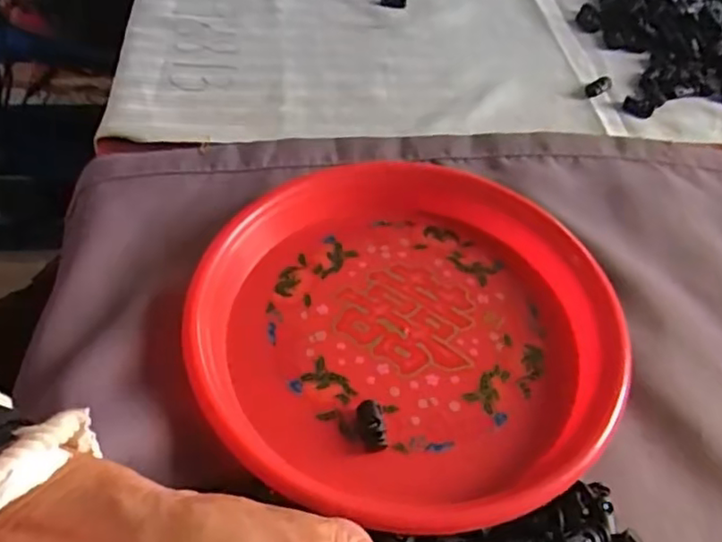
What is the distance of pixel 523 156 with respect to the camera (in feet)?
1.66

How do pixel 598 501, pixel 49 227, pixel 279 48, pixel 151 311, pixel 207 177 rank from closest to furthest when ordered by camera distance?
pixel 598 501 < pixel 151 311 < pixel 207 177 < pixel 279 48 < pixel 49 227

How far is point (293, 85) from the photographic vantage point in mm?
568

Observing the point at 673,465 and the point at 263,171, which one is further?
the point at 263,171

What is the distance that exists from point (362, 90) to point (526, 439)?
0.34 meters

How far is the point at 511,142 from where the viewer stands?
0.52 m

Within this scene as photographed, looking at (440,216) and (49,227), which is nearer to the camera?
(440,216)

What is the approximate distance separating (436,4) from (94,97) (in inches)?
23.15

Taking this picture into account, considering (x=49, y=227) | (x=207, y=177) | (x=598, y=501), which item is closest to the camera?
(x=598, y=501)

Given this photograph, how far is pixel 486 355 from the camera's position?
0.39 m

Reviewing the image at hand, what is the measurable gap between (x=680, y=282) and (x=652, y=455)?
0.13 meters

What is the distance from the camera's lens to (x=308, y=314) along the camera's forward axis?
0.41 metres

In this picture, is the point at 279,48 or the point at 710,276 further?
the point at 279,48

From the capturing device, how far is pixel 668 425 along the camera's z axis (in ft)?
1.20

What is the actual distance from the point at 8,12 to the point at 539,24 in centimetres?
79.1

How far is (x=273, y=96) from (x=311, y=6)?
0.15 meters

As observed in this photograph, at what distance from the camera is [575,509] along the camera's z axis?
323mm

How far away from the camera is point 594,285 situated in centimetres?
38.0

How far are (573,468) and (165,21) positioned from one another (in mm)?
552

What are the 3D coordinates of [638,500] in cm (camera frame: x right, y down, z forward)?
(15.0, 12.4, 34.0)

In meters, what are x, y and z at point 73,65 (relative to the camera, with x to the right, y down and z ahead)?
(-0.449, -0.320, 1.000)

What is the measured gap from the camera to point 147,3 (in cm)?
64.4

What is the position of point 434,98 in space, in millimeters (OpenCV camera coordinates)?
(65, -152, 565)
